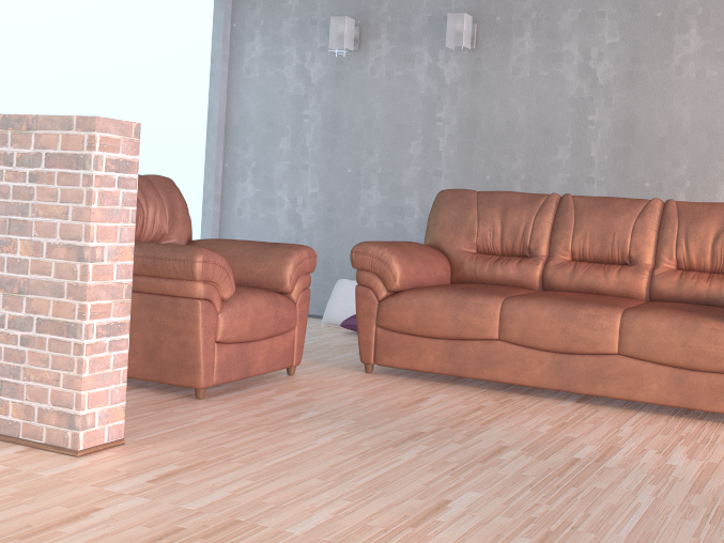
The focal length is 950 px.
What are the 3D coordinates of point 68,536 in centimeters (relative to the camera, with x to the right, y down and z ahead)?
(-70, 63, 236)

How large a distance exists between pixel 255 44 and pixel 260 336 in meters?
3.46

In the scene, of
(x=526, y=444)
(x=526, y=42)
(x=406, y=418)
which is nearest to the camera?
(x=526, y=444)

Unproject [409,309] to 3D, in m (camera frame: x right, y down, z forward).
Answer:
(0.23, 0.18, 4.57)

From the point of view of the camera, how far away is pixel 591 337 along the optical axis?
13.6 feet

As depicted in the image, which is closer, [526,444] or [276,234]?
[526,444]

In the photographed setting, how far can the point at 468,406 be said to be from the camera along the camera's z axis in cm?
407

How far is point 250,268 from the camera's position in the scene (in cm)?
450

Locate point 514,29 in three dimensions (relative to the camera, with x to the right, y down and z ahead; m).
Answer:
(1.00, -1.59, 6.10)

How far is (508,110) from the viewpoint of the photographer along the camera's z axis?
20.1ft

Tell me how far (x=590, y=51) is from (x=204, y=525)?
437cm

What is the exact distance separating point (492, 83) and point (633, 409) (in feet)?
9.05

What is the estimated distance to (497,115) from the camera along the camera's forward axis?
6172 mm

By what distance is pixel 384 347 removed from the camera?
4.67 m

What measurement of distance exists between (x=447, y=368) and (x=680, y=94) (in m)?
2.43

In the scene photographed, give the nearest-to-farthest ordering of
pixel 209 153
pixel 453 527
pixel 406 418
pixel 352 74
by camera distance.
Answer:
pixel 453 527
pixel 406 418
pixel 352 74
pixel 209 153

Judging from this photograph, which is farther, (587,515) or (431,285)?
(431,285)

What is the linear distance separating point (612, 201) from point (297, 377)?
1881 millimetres

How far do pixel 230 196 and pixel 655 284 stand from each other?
3603 mm

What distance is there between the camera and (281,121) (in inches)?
274

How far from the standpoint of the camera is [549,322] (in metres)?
4.25

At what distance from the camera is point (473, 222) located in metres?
5.18

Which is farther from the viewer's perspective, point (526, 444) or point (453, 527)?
point (526, 444)
